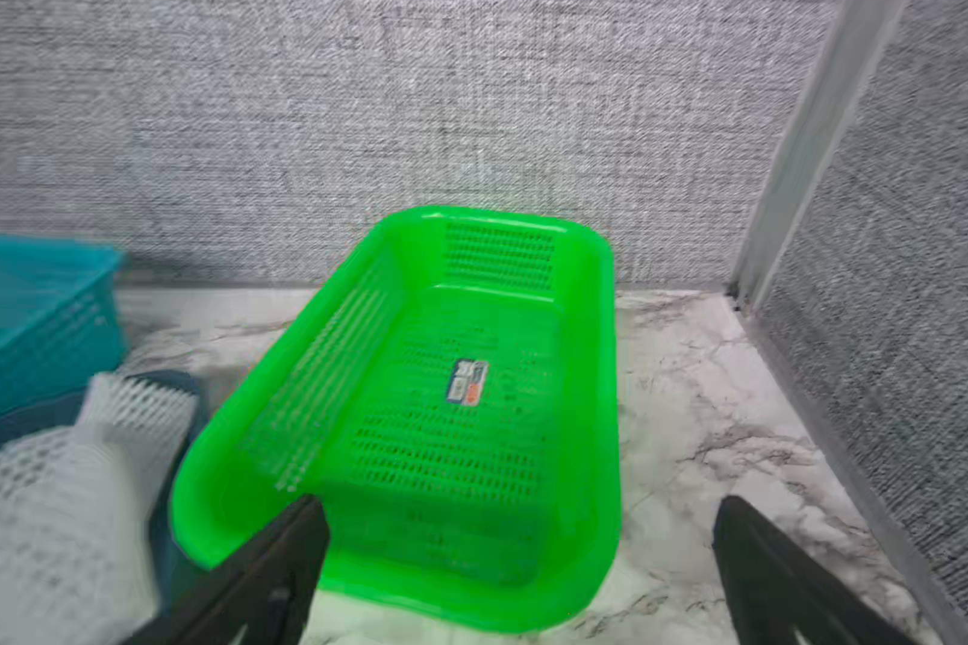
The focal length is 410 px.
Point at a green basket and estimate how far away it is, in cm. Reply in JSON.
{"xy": [590, 411], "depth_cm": 29.9}
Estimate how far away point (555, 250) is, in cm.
47.0
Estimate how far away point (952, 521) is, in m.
0.320
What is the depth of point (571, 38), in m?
0.401
